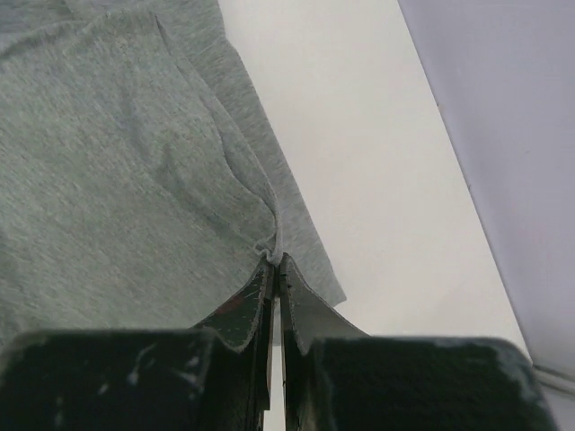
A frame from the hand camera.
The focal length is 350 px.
In this image, the depth of pixel (22, 118) is roughly 0.21 m.
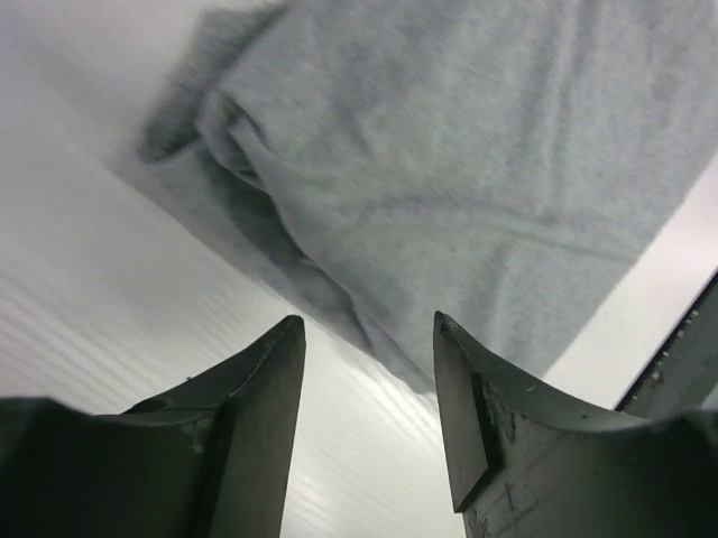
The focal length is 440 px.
In this image, the depth of pixel (465, 443) is roughly 0.10 m.
